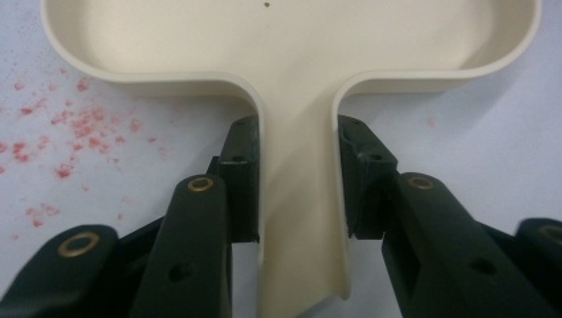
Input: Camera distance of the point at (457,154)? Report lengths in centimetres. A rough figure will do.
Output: Roughly 12 centimetres
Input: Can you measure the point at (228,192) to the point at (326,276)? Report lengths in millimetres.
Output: Roughly 51 millimetres
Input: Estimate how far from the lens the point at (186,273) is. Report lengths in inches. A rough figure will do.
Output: Roughly 2 inches
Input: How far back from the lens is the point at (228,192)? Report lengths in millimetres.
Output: Roughly 72 millimetres
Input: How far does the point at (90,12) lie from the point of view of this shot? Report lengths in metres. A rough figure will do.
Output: Roughly 0.11 metres
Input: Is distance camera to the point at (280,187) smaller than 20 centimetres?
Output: Yes
